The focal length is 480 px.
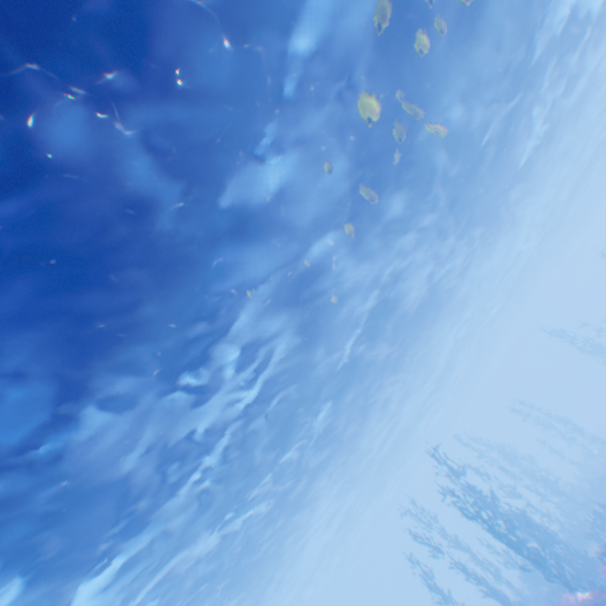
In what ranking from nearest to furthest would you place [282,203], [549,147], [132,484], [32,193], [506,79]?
[32,193]
[282,203]
[132,484]
[506,79]
[549,147]

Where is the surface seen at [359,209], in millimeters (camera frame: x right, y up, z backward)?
(1583, 2692, -14794)

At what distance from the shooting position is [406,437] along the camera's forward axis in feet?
156

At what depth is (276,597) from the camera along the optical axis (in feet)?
133

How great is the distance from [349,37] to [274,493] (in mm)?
19921

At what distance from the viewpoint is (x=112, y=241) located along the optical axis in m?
8.13

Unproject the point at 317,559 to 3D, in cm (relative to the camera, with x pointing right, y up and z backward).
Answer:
(125, -2550, -4669)

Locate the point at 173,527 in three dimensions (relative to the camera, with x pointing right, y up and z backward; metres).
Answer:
(-4.61, -7.96, -16.21)

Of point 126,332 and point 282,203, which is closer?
point 126,332

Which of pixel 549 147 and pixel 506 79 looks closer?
pixel 506 79

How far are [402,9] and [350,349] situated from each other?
1263 cm

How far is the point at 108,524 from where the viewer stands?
12693mm

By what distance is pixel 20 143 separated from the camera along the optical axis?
6168 mm

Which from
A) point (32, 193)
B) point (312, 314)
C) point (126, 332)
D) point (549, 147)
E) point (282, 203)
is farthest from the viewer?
point (549, 147)

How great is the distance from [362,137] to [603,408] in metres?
55.4

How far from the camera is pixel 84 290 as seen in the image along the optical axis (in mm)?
8137

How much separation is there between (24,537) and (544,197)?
118 ft

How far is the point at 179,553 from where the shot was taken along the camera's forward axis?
17.9 metres

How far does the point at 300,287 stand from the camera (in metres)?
14.4

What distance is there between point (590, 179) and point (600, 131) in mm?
9954

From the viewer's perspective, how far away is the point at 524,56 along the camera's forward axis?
18680mm

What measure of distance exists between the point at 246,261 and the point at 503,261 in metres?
29.4

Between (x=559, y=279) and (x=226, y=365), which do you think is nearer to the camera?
(x=226, y=365)
